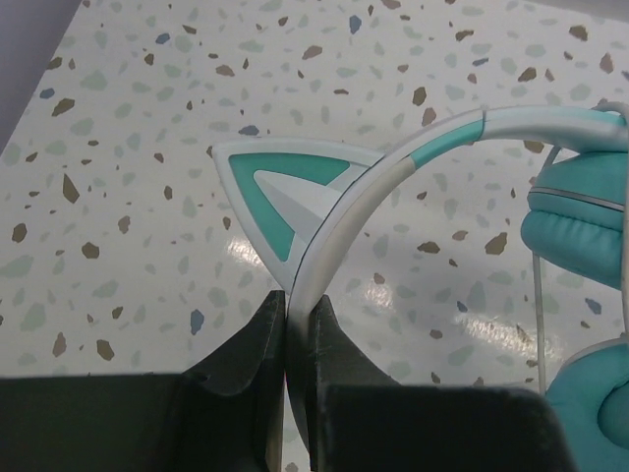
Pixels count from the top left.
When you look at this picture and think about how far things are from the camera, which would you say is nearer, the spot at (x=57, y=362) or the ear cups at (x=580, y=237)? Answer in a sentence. Of the spot at (x=57, y=362) and the ear cups at (x=580, y=237), nearest the camera position is the ear cups at (x=580, y=237).
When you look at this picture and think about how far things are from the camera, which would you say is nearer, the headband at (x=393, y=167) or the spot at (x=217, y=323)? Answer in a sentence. Of the headband at (x=393, y=167) and the spot at (x=217, y=323), nearest the camera position is the headband at (x=393, y=167).
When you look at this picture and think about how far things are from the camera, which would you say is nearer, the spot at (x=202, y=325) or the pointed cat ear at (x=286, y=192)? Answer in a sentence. Of the spot at (x=202, y=325) and the pointed cat ear at (x=286, y=192), nearest the camera position is the pointed cat ear at (x=286, y=192).
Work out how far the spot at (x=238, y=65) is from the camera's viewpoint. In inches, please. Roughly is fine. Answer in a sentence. Along the camera's viewing axis, the spot at (x=238, y=65) is 15 inches out.
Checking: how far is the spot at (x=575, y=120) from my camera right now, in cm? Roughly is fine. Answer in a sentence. The spot at (x=575, y=120) sits 11 centimeters from the camera.
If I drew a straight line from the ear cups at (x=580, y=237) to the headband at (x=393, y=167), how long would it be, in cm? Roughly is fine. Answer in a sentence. The distance of the ear cups at (x=580, y=237) from the headband at (x=393, y=167) is about 6 centimeters.
